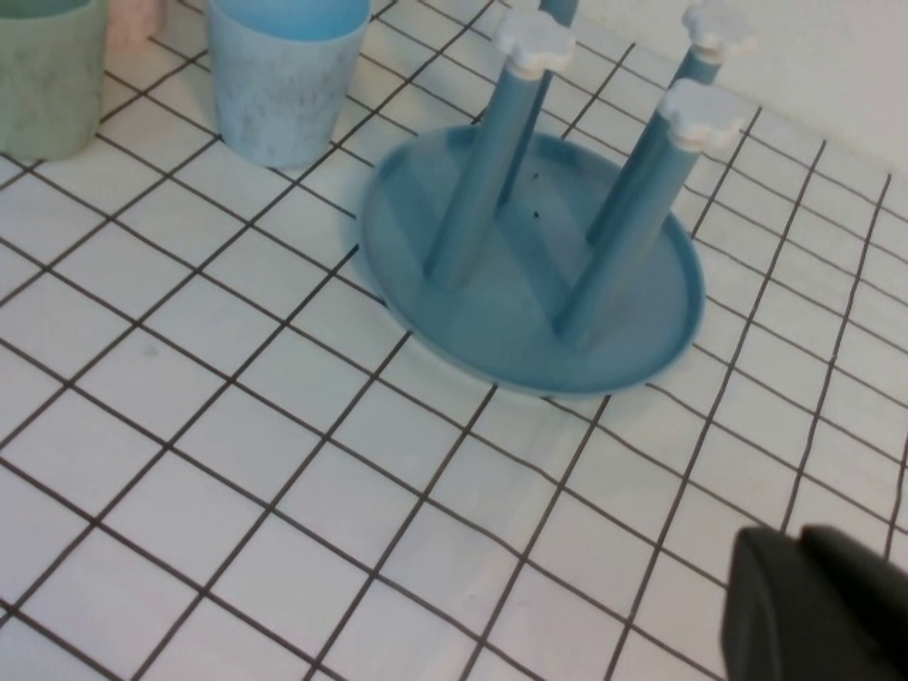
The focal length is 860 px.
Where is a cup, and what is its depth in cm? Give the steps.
Location: (285, 56)
Edge pixels: (214, 83), (349, 83)
Size in pixels = 349 - 214 = 135 px
Real size ≈ 6.3 cm
Depth = focal length × real size / size in pixels = 860 × 6.3 / 135 = 40.1 cm
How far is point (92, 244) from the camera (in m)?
0.39
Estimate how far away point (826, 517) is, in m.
0.40
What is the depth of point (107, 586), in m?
0.30
